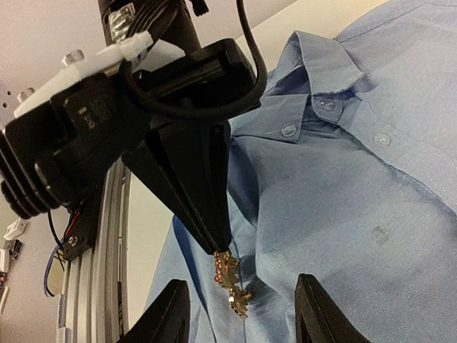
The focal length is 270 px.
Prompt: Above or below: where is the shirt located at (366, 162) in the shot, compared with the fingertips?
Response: Above

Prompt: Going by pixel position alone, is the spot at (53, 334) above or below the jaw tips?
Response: Below

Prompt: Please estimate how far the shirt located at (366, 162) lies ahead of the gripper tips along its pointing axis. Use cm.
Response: 8.2 cm

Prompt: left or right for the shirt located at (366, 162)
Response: Right

